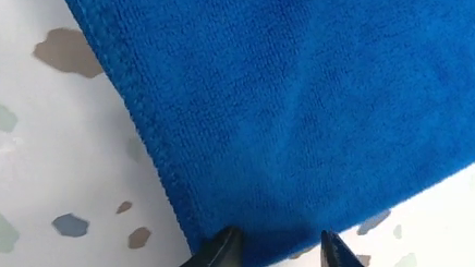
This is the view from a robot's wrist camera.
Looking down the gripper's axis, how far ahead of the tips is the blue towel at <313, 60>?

34 millimeters

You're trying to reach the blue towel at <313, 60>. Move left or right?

right

